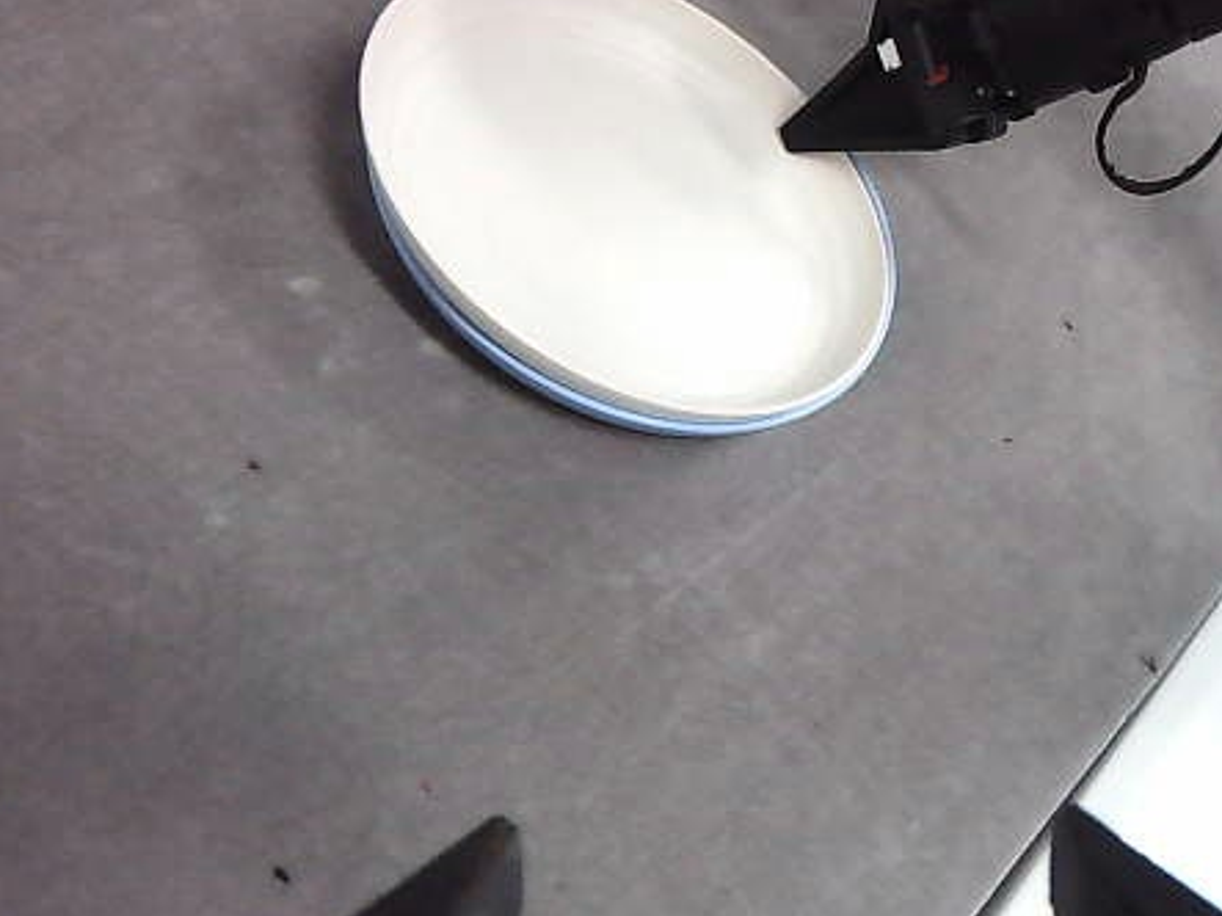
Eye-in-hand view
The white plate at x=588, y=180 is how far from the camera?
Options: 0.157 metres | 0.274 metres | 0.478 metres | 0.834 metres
0.478 metres
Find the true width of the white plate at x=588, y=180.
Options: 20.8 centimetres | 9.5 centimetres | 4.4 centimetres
20.8 centimetres
